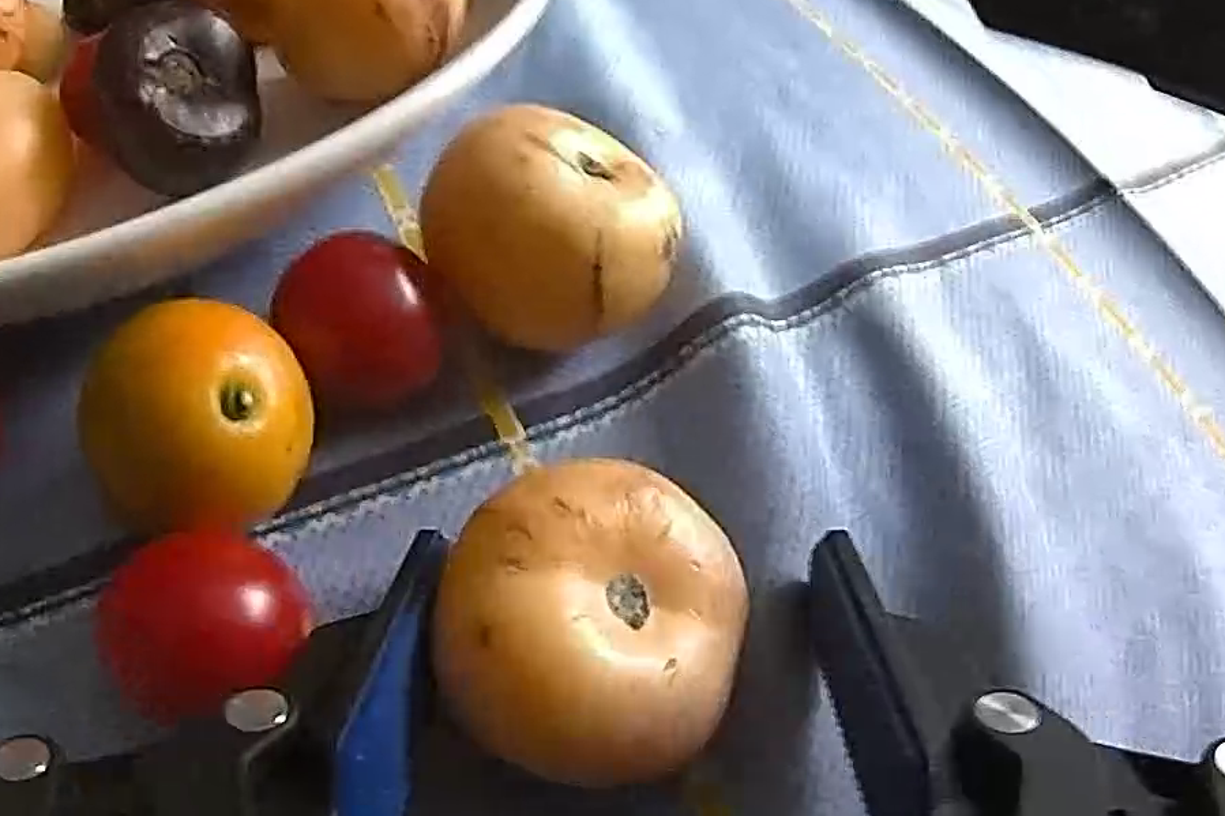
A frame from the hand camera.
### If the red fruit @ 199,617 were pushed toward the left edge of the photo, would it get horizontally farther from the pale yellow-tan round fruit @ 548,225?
yes

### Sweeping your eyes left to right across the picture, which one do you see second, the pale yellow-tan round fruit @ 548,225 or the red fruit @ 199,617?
the pale yellow-tan round fruit

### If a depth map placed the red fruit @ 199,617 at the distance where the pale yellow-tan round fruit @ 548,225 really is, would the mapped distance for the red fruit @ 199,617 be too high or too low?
too high

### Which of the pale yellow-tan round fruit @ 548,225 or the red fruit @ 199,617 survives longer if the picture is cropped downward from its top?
the red fruit

